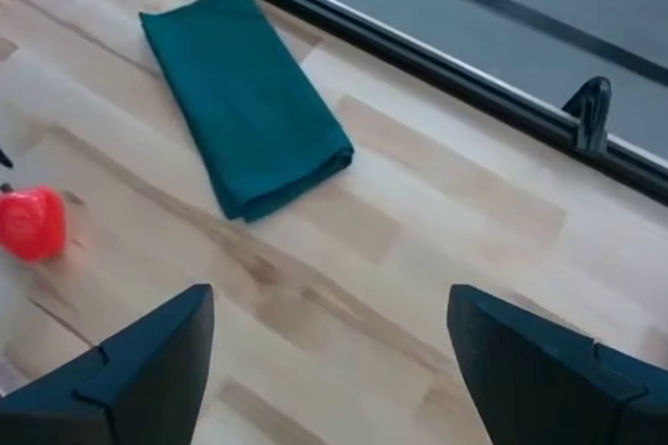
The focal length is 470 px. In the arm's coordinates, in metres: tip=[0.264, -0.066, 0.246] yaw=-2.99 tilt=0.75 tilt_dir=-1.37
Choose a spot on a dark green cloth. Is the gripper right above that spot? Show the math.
Dark green cloth: at (267, 132)
Going straight down, the gripper lands at: (330, 384)
Error right in the picture ≈ -0.051 m
Error up in the picture ≈ 0.209 m
Picture right, in the arm's axes = (cos(yaw), sin(yaw)) = (cos(-2.99), sin(-2.99)) = (-0.989, -0.151)
Picture up, in the arm's axes = (-sin(yaw), cos(yaw)) = (0.151, -0.989)
Move = error right · picture right + error up · picture up = -0.051 · (-0.989, -0.151) + 0.209 · (0.151, -0.989) = (0.082, -0.199) m
New position = tip + move = (0.264, -0.066) + (0.082, -0.199) = (0.346, -0.265) m
Distance to move = √(0.082² + (-0.199)²) = 0.215 m
Lined up (within 0.02 m)? 0.215 ≥ 0.02, so no
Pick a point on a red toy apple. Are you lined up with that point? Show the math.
Red toy apple: at (22, 213)
Going straight down, the gripper lands at: (330, 384)
Error right in the picture ≈ -0.226 m
Error up in the picture ≈ 0.115 m
Picture right, in the arm's axes = (cos(yaw), sin(yaw)) = (cos(-2.99), sin(-2.99)) = (-0.989, -0.151)
Picture up, in the arm's axes = (-sin(yaw), cos(yaw)) = (0.151, -0.989)
Move = error right · picture right + error up · picture up = -0.226 · (-0.989, -0.151) + 0.115 · (0.151, -0.989) = (0.241, -0.080) m
New position = tip + move = (0.264, -0.066) + (0.241, -0.080) = (0.505, -0.146) m
Distance to move = √(0.241² + (-0.080)²) = 0.254 m
Lined up (within 0.02 m)? 0.254 ≥ 0.02, so no
